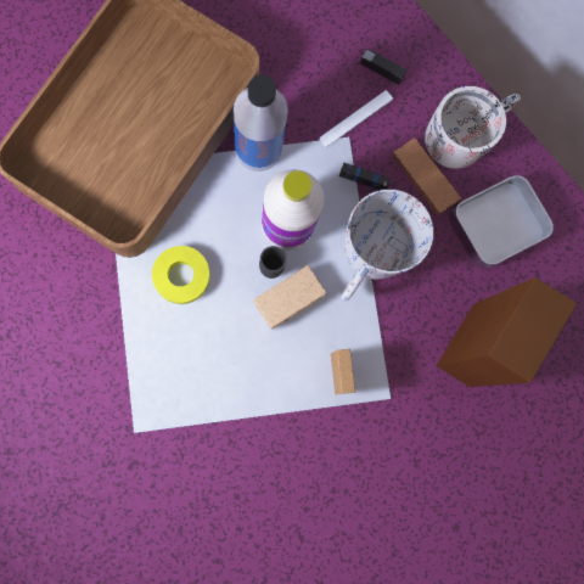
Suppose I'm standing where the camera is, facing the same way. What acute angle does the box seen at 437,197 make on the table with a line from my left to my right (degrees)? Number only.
54
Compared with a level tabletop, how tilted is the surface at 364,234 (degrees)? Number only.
0
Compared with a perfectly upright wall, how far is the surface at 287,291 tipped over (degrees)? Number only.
90
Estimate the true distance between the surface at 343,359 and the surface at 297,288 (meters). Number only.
0.107
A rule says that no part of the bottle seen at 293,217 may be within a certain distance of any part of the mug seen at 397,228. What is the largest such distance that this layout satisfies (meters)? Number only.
0.033
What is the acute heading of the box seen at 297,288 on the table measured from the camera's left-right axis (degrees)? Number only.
33
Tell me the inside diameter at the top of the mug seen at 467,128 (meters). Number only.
0.074
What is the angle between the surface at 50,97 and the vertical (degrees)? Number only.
0
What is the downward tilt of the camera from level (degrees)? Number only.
80
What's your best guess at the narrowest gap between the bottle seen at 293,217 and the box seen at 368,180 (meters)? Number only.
0.057
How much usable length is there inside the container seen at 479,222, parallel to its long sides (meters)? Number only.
0.098
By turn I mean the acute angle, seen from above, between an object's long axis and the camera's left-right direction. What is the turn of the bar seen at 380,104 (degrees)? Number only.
37
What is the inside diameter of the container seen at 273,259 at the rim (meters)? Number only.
0.027
